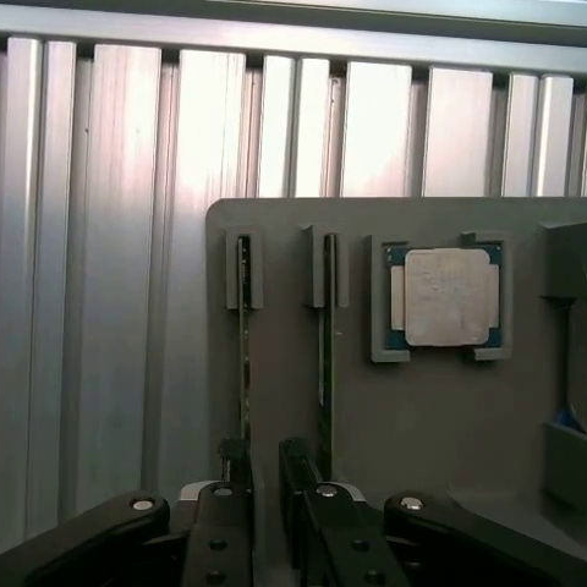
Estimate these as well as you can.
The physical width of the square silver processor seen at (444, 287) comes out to 4.8 centimeters.
